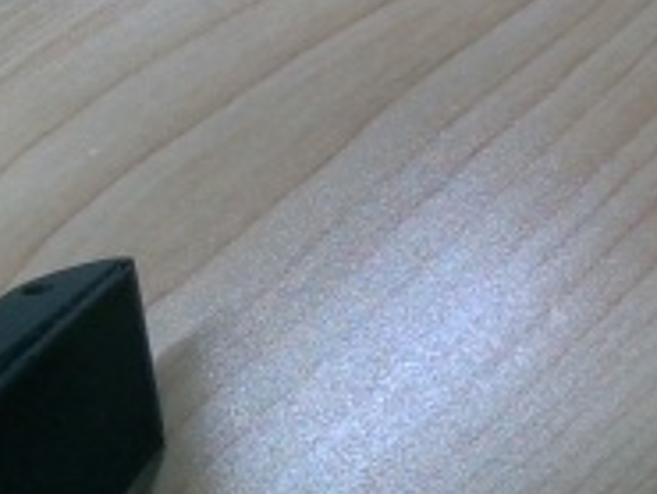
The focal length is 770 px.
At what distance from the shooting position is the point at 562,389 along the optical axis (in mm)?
94

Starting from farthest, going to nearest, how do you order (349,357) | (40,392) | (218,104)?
(218,104), (349,357), (40,392)

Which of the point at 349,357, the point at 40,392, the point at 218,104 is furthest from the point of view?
the point at 218,104

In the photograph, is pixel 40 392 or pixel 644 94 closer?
pixel 40 392

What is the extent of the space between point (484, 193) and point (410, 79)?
2.3 centimetres

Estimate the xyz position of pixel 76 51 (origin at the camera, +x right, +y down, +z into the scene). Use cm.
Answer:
(-3.8, -3.0, 13.1)

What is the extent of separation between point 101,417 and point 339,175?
0.161ft

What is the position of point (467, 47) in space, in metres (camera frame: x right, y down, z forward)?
(0.022, -0.031, 0.120)

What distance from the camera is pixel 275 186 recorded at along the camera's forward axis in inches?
4.49

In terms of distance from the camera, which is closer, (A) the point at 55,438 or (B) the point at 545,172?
(A) the point at 55,438

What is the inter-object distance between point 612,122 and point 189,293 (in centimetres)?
6.5

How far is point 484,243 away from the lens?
105 millimetres

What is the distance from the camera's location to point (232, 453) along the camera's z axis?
0.098 m

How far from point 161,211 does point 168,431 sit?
32 millimetres

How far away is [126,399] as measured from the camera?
84 millimetres

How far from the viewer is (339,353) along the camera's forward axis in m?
0.101

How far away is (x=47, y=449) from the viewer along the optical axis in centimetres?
7.2

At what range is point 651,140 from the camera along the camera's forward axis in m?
0.108

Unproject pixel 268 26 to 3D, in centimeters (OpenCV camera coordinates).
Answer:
(-0.9, -3.4, 12.8)

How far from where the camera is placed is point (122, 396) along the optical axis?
83 mm

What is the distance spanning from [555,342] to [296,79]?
0.186ft

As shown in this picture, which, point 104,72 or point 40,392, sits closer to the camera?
point 40,392

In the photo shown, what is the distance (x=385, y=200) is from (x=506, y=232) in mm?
18
